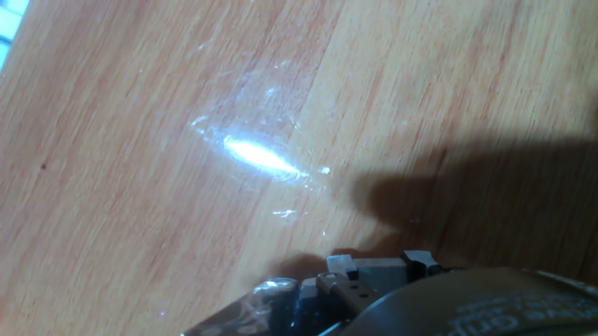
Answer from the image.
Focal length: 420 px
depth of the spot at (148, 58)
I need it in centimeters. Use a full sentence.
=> The spot at (148, 58) lies at roughly 23.9 cm from the camera.
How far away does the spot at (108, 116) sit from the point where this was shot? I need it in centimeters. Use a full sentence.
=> The estimated depth of the spot at (108, 116) from the camera is 23.9 cm.
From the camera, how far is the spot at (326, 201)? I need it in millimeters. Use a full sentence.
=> The depth of the spot at (326, 201) is 240 mm.
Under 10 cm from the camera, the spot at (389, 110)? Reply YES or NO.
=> NO
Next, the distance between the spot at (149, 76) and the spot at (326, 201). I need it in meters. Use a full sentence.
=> The distance separating the spot at (149, 76) and the spot at (326, 201) is roughly 0.123 m.
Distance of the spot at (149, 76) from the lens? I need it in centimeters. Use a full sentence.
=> The spot at (149, 76) appears at a camera distance of 23.9 cm.
